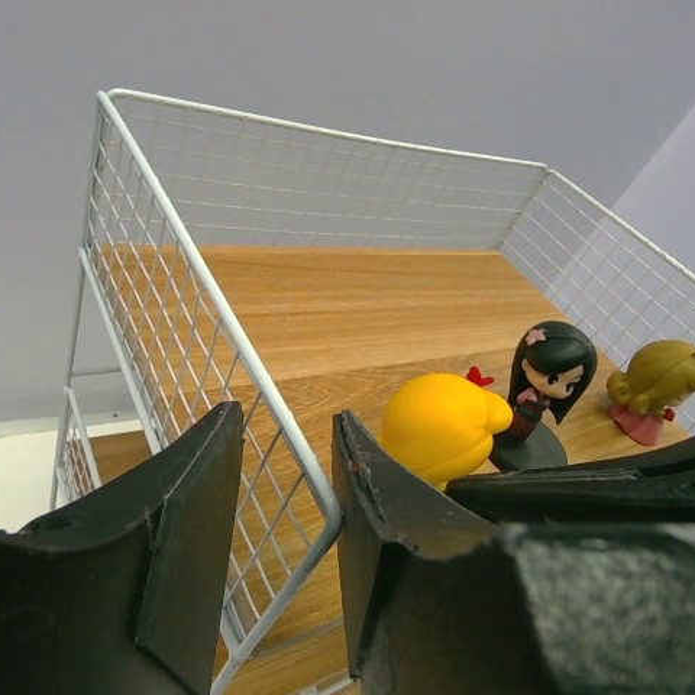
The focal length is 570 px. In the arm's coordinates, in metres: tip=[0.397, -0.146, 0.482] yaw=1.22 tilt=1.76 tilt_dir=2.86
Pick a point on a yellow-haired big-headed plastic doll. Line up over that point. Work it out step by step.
Yellow-haired big-headed plastic doll: at (669, 369)
Spot straight below the gripper: (230, 528)
Offset right in the picture ~ 0.199 m
Offset up in the picture ~ 0.109 m
Picture right, in the arm's axes = (cos(yaw), sin(yaw)) = (cos(1.22), sin(1.22)) = (0.344, 0.939)
Picture up, in the arm's axes = (-sin(yaw), cos(yaw)) = (-0.939, 0.344)
Move = offset right * picture right + offset up * picture up = 0.199 * (0.344, 0.939) + 0.109 * (-0.939, 0.344) = (-0.034, 0.224) m
Target = tip + move = (0.397, -0.146) + (-0.034, 0.224) = (0.363, 0.078) m
Length of the move = sqrt((-0.034)**2 + 0.224**2) = 0.227 m
Lined up to begin with (within 0.02 m)? 0.227 >= 0.02, so no
